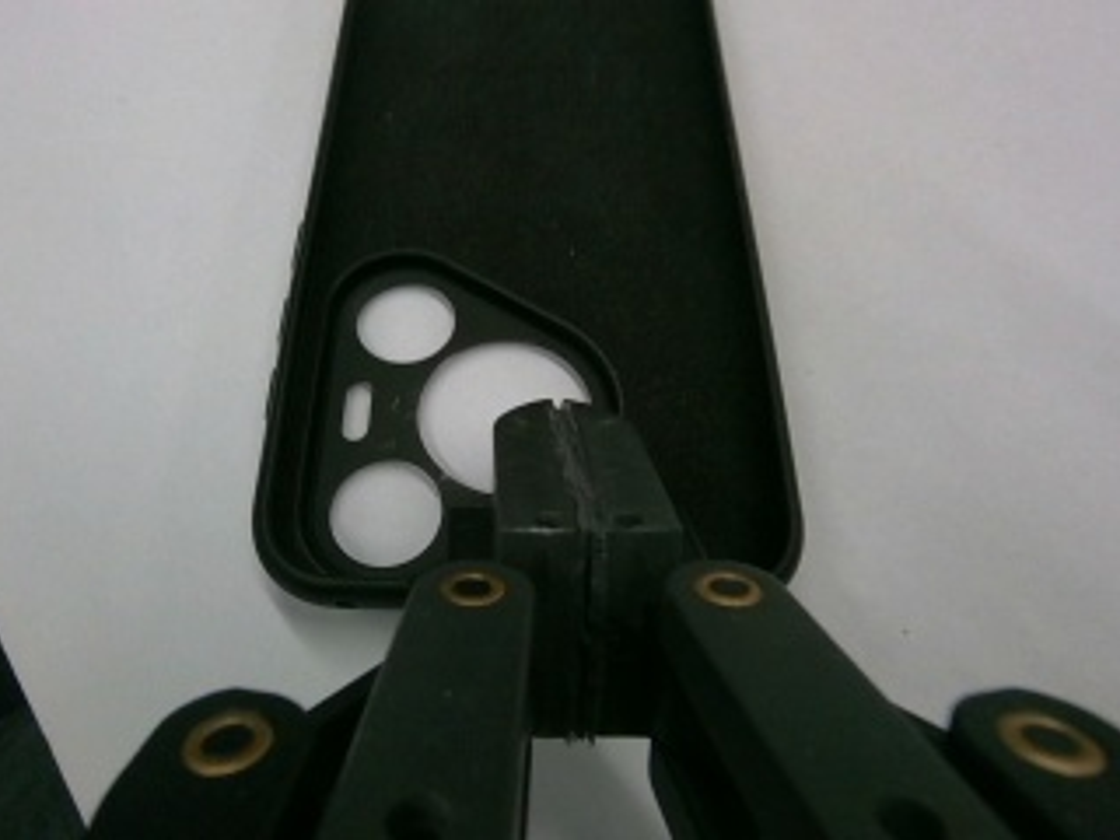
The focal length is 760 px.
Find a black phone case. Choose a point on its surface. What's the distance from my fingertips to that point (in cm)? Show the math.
Where the fingertips would meet: pixel (551, 463), depth: about 11.2 cm
Black phone case: pixel (526, 180), depth: about 14.8 cm
Ahead = object depth - fingertip depth = 14.8 - 11.2 = 3.6 cm
Right of the fingertips: about -0.2 cm
Down from the fingertips: about -5.3 cm
Distance = sqrt(ahead^2 + right^2 + down^2) = sqrt(3.6^2 + (-0.2)^2 + (-5.3)^2) = 6.4 cm
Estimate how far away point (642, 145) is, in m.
0.15
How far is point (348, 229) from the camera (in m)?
0.14
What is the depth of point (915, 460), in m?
0.12
